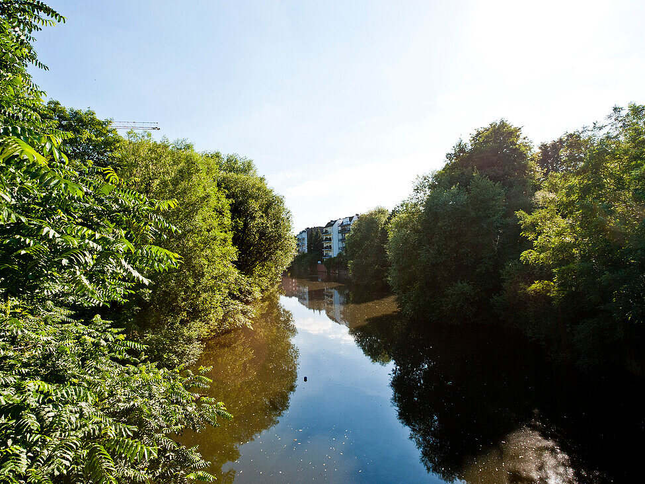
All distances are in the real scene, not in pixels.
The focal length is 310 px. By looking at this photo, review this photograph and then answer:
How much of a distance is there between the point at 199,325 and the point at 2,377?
41.5ft

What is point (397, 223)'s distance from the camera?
2852cm

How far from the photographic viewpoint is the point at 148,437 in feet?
20.6

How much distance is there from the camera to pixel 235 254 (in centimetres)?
2005

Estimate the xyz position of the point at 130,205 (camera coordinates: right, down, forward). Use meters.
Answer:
(-3.32, -0.63, 5.32)

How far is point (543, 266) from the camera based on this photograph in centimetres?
1727

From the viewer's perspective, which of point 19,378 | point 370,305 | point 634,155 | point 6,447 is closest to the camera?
point 6,447

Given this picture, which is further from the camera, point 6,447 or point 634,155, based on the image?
point 634,155

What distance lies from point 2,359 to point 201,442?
6851mm

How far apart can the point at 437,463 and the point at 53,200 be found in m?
11.1

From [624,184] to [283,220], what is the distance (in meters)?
24.7

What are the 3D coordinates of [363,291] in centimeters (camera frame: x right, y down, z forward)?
(623, 758, 4765)

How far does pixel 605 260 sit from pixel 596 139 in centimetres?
634

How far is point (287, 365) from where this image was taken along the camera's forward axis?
1696 cm

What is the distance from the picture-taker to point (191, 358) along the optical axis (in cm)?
1479

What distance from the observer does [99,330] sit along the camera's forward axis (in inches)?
315

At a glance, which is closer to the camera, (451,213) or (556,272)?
(556,272)

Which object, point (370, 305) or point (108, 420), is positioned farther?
point (370, 305)

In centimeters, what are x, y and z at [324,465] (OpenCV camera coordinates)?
(4, 649, 896)

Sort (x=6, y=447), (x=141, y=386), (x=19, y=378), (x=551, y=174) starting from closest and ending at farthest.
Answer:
1. (x=6, y=447)
2. (x=19, y=378)
3. (x=141, y=386)
4. (x=551, y=174)

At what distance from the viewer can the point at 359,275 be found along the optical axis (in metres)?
49.8

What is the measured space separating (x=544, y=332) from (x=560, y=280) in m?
4.25

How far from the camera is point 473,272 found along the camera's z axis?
74.9 feet
